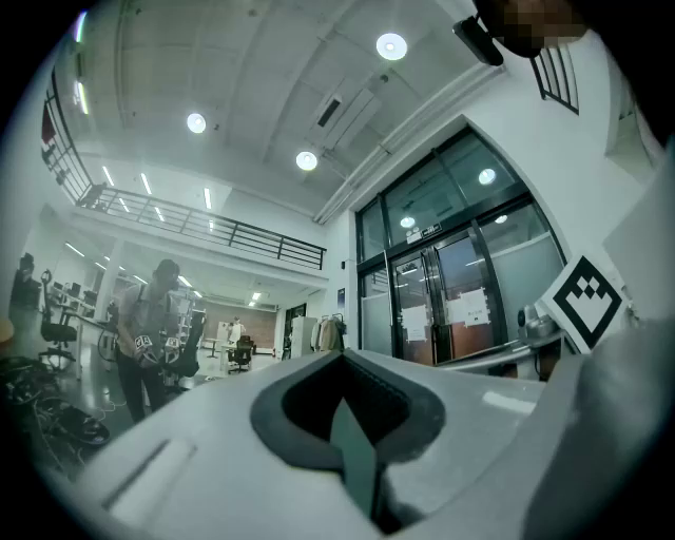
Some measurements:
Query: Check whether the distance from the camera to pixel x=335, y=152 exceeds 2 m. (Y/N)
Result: Y
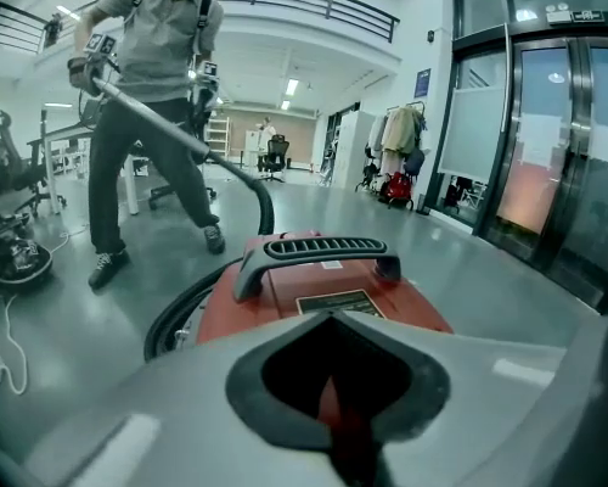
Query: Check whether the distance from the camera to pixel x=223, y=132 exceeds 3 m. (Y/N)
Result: Y
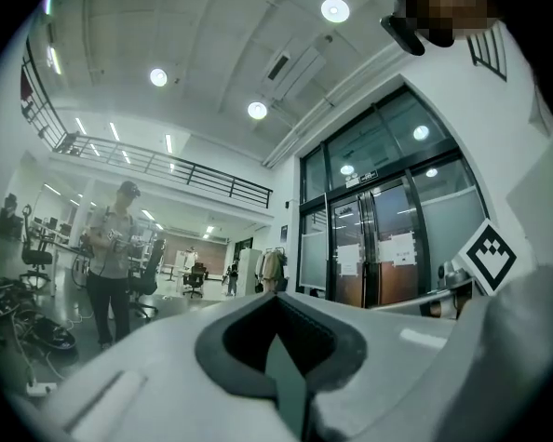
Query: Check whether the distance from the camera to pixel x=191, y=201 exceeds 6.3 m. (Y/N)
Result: N
